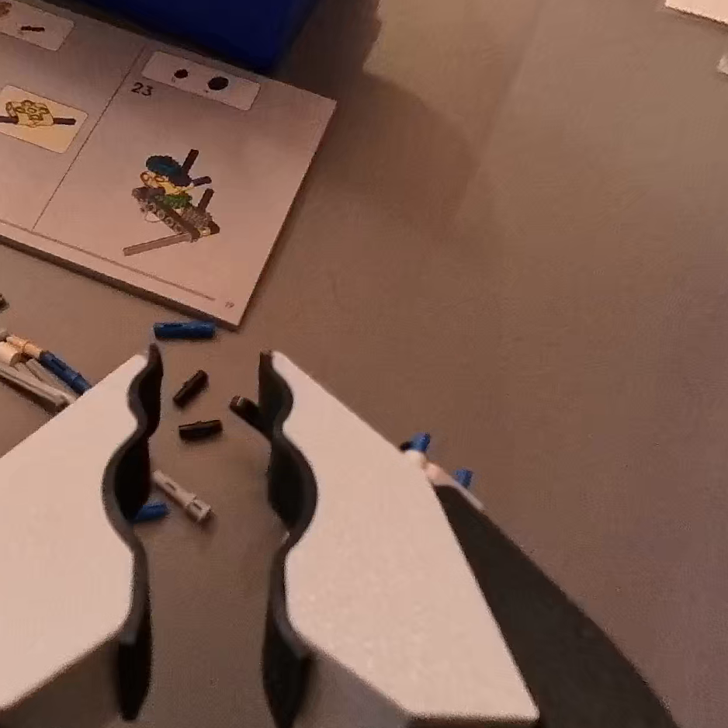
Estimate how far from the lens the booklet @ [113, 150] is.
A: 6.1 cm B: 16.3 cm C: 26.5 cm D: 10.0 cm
C: 26.5 cm

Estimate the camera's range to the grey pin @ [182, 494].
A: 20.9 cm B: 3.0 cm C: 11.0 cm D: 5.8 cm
A: 20.9 cm

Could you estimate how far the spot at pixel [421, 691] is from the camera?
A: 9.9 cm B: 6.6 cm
B: 6.6 cm

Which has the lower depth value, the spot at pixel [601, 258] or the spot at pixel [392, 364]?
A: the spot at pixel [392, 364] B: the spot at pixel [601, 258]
A: the spot at pixel [392, 364]

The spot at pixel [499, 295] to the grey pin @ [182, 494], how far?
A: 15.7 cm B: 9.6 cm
A: 15.7 cm

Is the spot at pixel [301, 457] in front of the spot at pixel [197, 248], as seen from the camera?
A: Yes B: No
A: Yes

